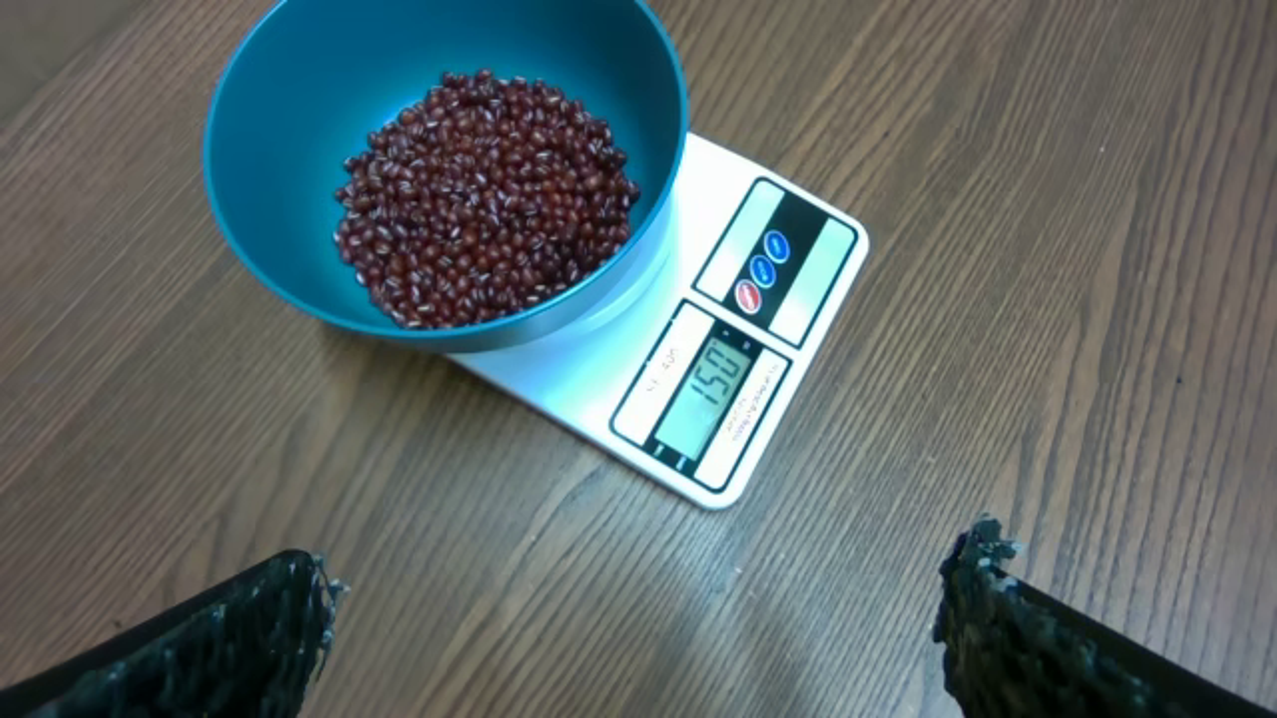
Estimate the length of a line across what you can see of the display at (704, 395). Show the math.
True size ≈ 5.0 cm
Opposite edges: (675, 448), (731, 347)
Apparent size = sqrt((731 - 675)^2 + (448 - 347)^2) = 115 px
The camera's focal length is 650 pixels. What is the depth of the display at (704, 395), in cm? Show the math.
Distance from the camera = focal length * true size / apparent size = 650 * 5.0 / 115 = 28.3 cm
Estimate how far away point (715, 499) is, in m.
0.266
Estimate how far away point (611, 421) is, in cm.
27.1
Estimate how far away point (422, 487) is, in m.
0.285
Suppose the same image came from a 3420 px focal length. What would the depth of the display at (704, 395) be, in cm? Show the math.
Distance from the camera = focal length * true size / apparent size = 3420 * 5.0 / 115 = 148.7 cm
